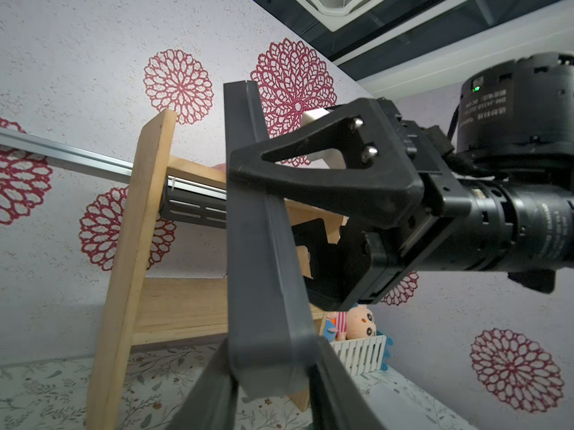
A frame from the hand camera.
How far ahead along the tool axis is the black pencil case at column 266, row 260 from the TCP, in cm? 0.7 centimetres
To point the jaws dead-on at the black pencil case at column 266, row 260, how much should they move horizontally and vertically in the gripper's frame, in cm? 0.5 centimetres left and 3.6 centimetres up
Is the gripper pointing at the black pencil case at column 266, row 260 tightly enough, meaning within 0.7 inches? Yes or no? No
